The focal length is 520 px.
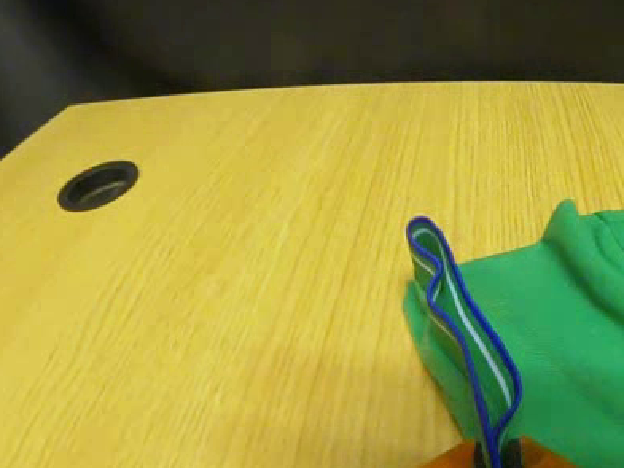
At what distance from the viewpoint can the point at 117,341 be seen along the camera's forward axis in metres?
0.203

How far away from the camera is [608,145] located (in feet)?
0.731

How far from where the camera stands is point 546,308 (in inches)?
6.56

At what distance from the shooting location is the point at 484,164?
230mm

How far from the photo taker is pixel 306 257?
21.2 centimetres

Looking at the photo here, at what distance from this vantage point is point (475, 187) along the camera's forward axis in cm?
21.9

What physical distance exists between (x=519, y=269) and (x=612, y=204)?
6.1 centimetres

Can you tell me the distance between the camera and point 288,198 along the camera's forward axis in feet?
0.792

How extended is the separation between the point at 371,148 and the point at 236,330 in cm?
12.7

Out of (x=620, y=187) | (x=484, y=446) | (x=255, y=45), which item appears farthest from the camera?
(x=255, y=45)

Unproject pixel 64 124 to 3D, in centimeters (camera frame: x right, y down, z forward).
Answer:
(-21.3, -9.4, 37.9)

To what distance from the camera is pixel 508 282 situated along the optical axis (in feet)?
0.586

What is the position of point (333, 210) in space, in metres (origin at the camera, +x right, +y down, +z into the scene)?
(0.009, -0.012, 0.228)

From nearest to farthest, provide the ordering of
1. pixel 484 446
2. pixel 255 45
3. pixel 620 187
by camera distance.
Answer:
pixel 484 446
pixel 620 187
pixel 255 45

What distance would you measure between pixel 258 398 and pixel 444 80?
0.841 feet

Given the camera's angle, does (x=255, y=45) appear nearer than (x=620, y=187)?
No

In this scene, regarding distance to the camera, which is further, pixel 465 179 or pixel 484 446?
pixel 465 179

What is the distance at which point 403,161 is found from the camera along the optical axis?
0.805ft

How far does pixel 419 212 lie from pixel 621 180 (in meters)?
0.098

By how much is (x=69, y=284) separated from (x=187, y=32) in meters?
0.211

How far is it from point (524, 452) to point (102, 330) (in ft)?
0.574

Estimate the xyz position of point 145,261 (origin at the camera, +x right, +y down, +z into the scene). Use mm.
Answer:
(-79, 15, 231)

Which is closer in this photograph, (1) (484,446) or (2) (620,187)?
(1) (484,446)
